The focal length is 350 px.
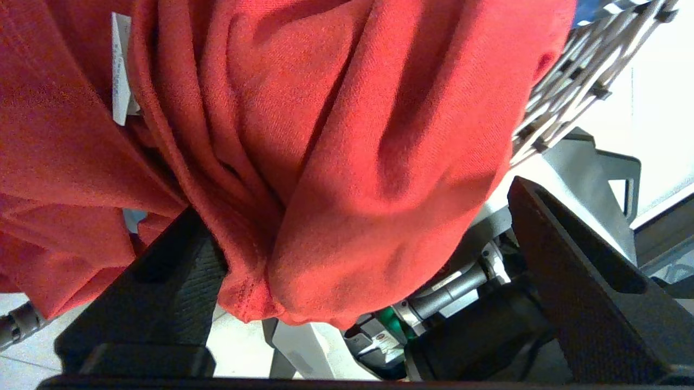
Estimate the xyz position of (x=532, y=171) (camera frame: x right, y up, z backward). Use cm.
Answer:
(19.6, 2.7, -36.6)

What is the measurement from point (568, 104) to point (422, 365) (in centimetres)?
29.1

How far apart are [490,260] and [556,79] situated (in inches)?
13.26

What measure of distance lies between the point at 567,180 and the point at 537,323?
0.552ft

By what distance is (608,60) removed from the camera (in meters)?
0.203

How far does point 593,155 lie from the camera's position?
402mm

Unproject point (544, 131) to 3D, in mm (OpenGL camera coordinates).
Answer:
(127, 42, -221)

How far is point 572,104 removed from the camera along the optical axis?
0.213 metres

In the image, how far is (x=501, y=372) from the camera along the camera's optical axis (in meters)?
0.309

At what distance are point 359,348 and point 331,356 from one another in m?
0.081

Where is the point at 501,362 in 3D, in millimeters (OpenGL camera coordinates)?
(144, -152, -320)

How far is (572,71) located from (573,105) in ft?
0.077

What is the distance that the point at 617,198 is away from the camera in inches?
19.28

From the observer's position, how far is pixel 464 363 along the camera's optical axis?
1.154 feet

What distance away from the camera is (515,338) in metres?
0.340

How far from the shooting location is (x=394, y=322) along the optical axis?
21.40 inches

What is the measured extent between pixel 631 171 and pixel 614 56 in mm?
353

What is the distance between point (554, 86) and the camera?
0.223 metres
